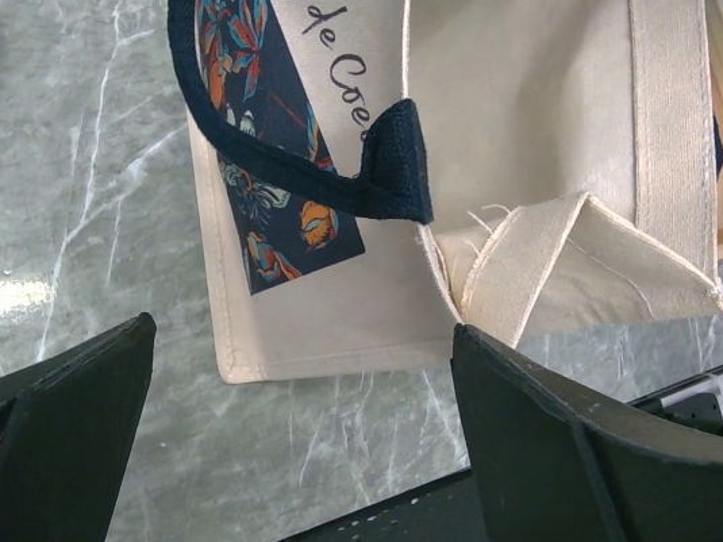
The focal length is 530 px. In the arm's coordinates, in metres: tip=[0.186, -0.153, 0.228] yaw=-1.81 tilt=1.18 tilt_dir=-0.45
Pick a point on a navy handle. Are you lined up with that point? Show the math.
Navy handle: at (388, 188)
Spot straight below the gripper: (160, 370)
Gap right in the image ≈ 0.020 m
Gap up in the image ≈ 0.042 m
Image right, in the arm's axes = (cos(yaw), sin(yaw)) = (cos(-1.81), sin(-1.81)) = (-0.237, -0.972)
Image up, in the arm's axes = (-sin(yaw), cos(yaw)) = (0.972, -0.237)
Move = gap right × image right + gap up × image up = 0.020 × (-0.237, -0.972) + 0.042 × (0.972, -0.237) = (0.036, -0.029) m
Goal = tip + move = (0.186, -0.153) + (0.036, -0.029) = (0.222, -0.182) m
Length of the move = √(0.036² + (-0.029)²) = 0.046 m
Lined up (within 0.02 m)? 0.046 ≥ 0.02, so no
